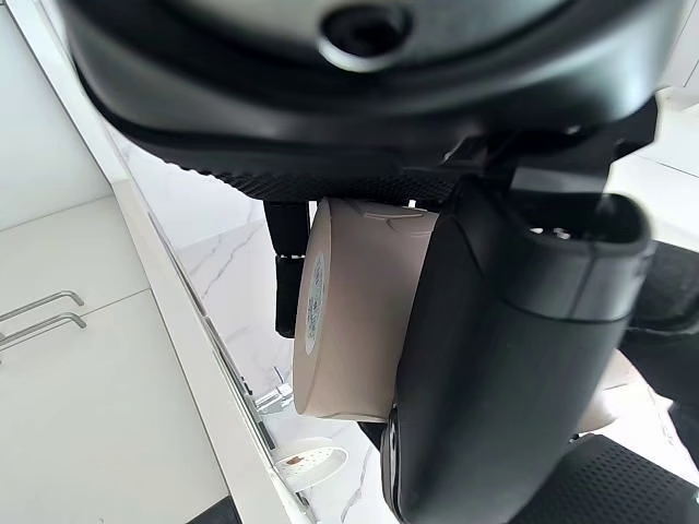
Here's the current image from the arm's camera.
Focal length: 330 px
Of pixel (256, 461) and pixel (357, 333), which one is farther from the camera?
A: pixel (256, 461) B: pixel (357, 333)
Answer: A
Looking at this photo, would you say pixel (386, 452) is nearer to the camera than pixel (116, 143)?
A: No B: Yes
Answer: B
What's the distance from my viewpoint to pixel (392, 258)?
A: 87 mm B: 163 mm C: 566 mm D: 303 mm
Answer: A
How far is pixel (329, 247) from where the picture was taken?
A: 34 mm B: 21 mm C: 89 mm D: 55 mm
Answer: C
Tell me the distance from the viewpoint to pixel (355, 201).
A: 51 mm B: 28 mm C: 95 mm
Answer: C
